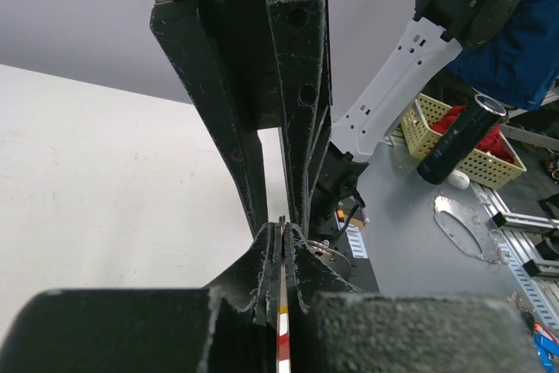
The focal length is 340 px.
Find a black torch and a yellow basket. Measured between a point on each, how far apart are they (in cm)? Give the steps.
Black torch: at (484, 113), depth ≈ 67.0 cm
Yellow basket: at (489, 171), depth ≈ 84.9 cm
Offset in the image plane ≈ 15.9 cm
Depth offset = 84.9 − 67.0 = 17.9 cm
Distance = √(offset in the image plane² + depth offset²) = √(15.9² + 17.9²) = 23.9 cm
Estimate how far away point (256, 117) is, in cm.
17.8
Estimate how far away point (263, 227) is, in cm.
13.5
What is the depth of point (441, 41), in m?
0.406
